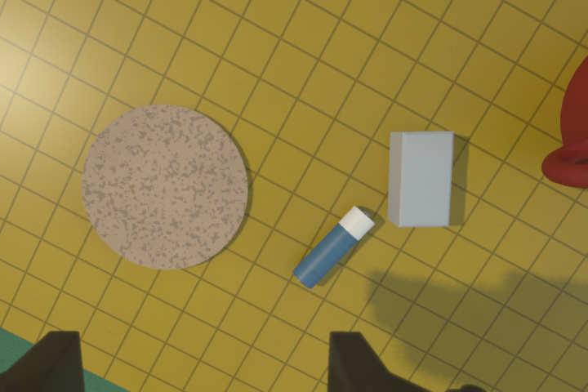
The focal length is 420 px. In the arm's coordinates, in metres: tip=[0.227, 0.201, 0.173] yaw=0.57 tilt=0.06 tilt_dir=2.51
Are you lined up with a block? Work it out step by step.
Block: at (420, 178)
Where the gripper would land: (233, 230)
Offset right in the image: about 0.094 m
Offset up in the image: about 0.031 m
Image right, in the arm's axes = (cos(yaw), sin(yaw)) = (cos(0.57), sin(0.57)) = (0.842, 0.540)
Image up, in the arm's axes = (-sin(yaw), cos(yaw)) = (-0.540, 0.842)
Move = offset right * image right + offset up * image up = 0.094 * (0.842, 0.540) + 0.031 * (-0.540, 0.842) = (0.062, 0.077) m
Target = tip + move = (0.227, 0.201) + (0.062, 0.077) = (0.289, 0.278) m
Distance to move = sqrt(0.062^2 + 0.077^2) = 0.099 m
Lined up (within 0.02 m)? 0.099 >= 0.02, so no
